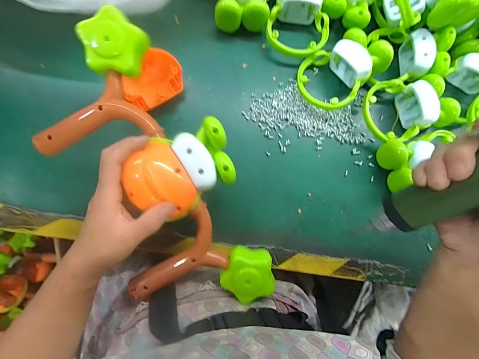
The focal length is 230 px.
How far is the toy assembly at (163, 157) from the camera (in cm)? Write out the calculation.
Edge pixels: (78, 23), (255, 301)
Physical size ≈ 37.6 cm
Size in the image = √((255 - 78)² + (301 - 23)²) = 330 px
Depth = focal length × physical size / size in the image = 230 × 37.6 / 330 = 26.2 cm
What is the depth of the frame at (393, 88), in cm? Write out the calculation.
Edge pixels: (383, 81), (402, 141)
Physical size ≈ 10.0 cm
Size in the image = √((402 - 383)² + (141 - 81)²) = 63 px
Depth = focal length × physical size / size in the image = 230 × 10.0 / 63 = 36.5 cm
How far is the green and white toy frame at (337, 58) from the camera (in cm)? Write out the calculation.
Edge pixels: (308, 102), (379, 35)
Physical size ≈ 14.9 cm
Size in the image = √((379 - 308)² + (102 - 35)²) = 98 px
Depth = focal length × physical size / size in the image = 230 × 14.9 / 98 = 35.0 cm
